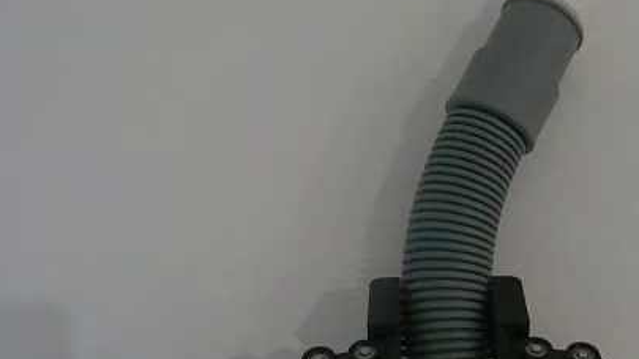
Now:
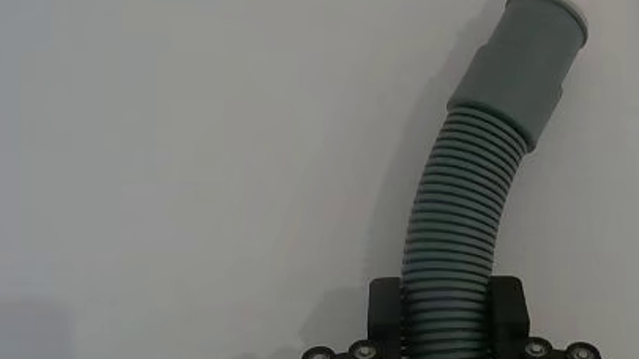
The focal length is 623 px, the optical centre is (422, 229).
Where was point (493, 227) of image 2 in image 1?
[492, 226]
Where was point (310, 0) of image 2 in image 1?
[308, 2]
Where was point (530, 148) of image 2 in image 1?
[529, 149]
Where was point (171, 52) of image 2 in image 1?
[169, 53]
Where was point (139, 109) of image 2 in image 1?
[138, 110]
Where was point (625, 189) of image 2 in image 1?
[623, 190]
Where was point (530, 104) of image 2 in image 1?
[529, 105]
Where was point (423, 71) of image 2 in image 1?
[422, 72]
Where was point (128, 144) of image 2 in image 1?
[127, 144]
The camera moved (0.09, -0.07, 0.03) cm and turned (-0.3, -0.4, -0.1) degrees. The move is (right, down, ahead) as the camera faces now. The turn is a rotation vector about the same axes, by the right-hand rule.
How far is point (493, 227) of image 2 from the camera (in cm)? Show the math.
In image 1: (492, 226)
Lens distortion: small
Corrected for the turn = (492, 226) rotated by (0.3, 0.4, 0.1) degrees = (496, 223)
Shift in y = 223 - 227 = -4 px, too small to triangulate
Depth: about 15.9 cm
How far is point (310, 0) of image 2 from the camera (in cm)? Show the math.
In image 1: (308, 2)
Lens distortion: small
Corrected for the turn = (308, 2) rotated by (0.3, 0.4, 0.1) degrees = (313, -2)
Shift in x = 313 - 310 = 3 px, too small to triangulate
Depth: about 16.7 cm
